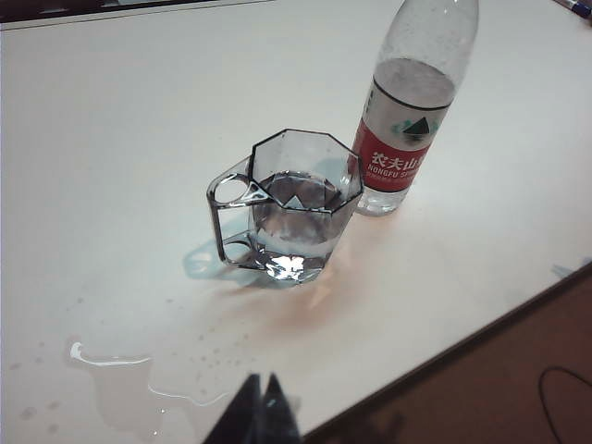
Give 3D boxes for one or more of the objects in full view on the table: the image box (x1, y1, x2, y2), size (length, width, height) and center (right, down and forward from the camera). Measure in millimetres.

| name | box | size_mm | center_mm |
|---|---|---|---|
| clear glass mug | [206, 130, 364, 282] | [103, 69, 100] | [-13, -8, 324] |

